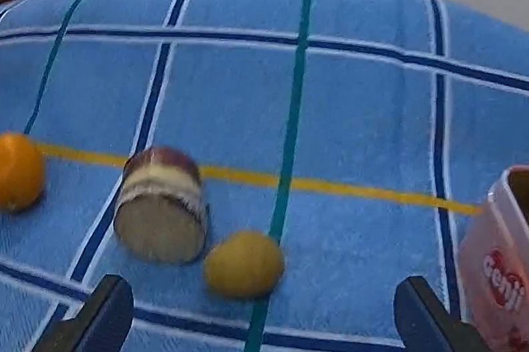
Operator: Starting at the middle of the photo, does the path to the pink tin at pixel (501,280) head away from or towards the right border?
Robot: towards
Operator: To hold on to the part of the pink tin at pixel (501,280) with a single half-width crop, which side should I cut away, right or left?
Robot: left
